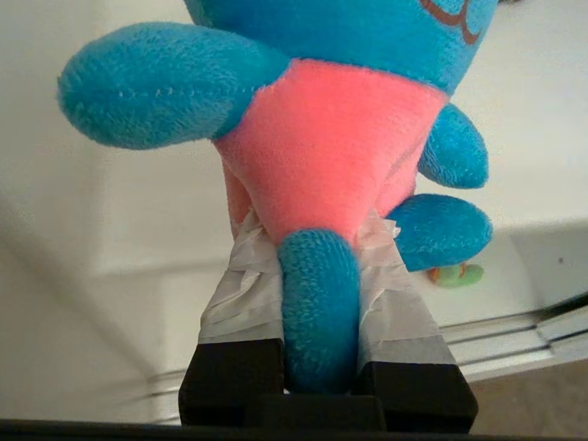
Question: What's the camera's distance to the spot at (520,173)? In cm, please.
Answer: Approximately 39.7 centimeters.

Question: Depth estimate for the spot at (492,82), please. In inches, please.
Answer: I'd estimate 18.2 inches.

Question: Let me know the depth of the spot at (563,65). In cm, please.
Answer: That's 50.9 centimeters.

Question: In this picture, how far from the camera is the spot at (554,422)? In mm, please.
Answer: 805 millimeters, roughly.

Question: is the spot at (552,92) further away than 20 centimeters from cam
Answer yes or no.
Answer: yes

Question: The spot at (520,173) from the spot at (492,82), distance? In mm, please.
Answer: The distance is about 129 millimeters.

